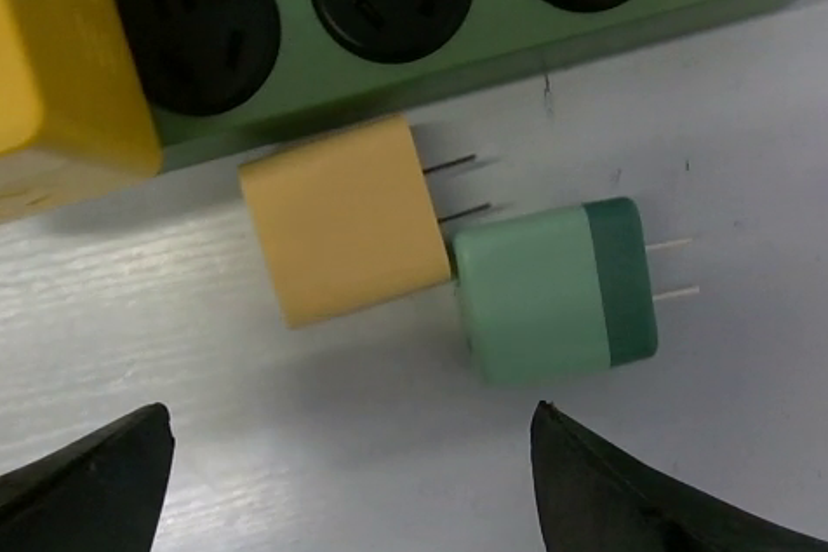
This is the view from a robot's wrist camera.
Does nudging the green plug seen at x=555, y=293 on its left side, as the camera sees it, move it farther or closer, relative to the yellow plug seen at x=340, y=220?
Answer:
farther
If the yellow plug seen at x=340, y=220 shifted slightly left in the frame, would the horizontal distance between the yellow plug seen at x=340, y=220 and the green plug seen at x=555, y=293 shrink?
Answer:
no
